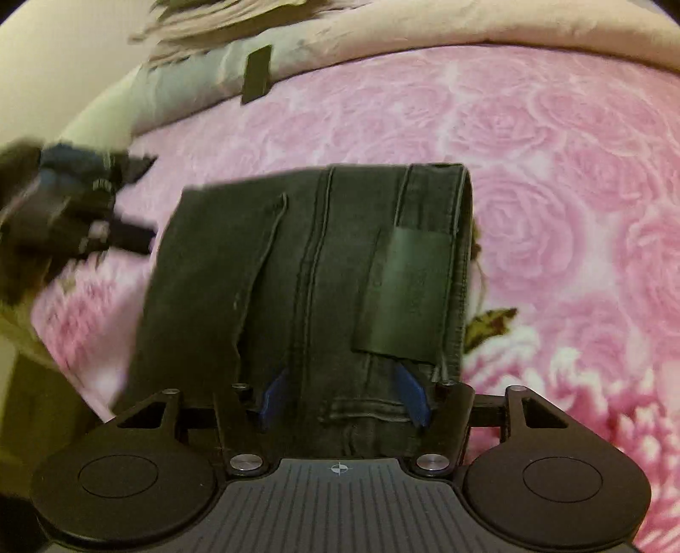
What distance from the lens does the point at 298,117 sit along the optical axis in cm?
45.5

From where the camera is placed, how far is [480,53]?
1.246 feet

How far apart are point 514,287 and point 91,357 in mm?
509

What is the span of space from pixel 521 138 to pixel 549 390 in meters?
0.26

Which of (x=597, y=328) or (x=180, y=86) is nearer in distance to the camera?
(x=597, y=328)

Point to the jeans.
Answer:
[306,255]

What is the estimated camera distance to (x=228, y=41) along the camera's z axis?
62.5 cm

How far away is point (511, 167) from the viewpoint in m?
0.25

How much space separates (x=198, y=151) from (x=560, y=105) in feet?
2.05

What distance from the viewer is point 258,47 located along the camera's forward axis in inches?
22.31

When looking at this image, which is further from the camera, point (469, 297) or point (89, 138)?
point (89, 138)

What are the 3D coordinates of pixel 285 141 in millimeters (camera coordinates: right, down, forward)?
(-68, -225, 428)

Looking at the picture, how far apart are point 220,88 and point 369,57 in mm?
401

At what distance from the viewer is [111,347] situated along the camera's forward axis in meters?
0.34

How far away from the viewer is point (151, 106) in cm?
81.7

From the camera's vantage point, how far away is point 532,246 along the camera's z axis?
0.20 meters

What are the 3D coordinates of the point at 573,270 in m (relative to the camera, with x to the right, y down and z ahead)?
(0.173, -0.016, 0.176)

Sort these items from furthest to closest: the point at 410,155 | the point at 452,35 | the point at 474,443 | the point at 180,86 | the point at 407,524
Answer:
the point at 180,86
the point at 452,35
the point at 410,155
the point at 474,443
the point at 407,524
